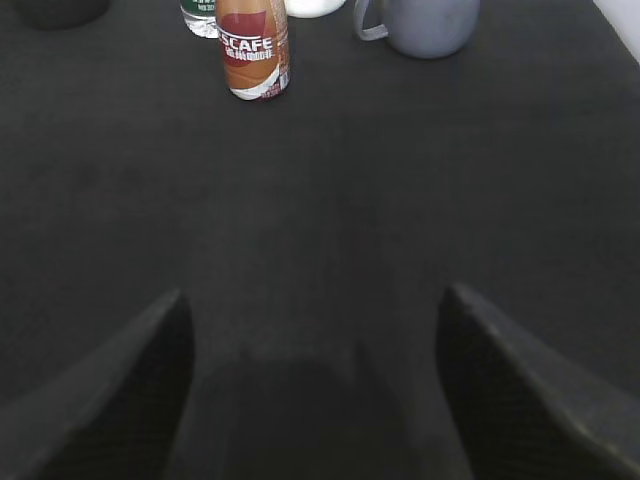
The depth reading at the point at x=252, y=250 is 28.2 cm.
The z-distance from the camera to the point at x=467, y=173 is 31.3 cm.
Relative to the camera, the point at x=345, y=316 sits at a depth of 25.5 cm.
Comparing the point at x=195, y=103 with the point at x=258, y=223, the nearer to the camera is the point at x=258, y=223.
